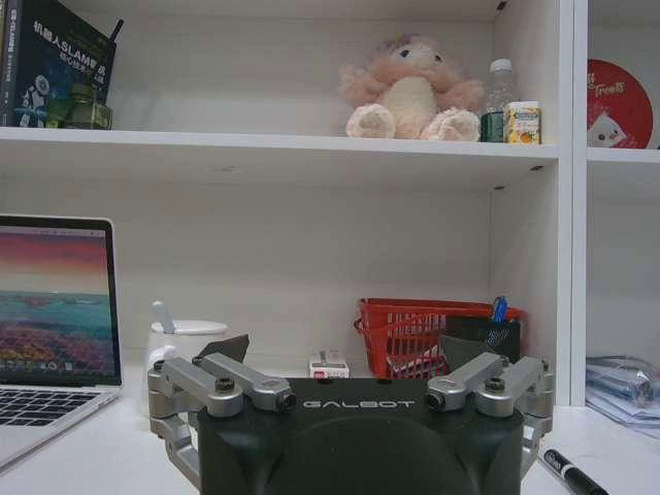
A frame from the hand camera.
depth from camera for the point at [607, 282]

It's 76.4 centimeters away.

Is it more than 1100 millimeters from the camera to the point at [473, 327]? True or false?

False

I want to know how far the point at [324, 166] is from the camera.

I'd say 63.4 centimeters.

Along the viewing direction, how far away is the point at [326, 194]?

78.3 centimeters or so.

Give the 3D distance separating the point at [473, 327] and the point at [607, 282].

45.0 centimeters

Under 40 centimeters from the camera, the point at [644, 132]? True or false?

False

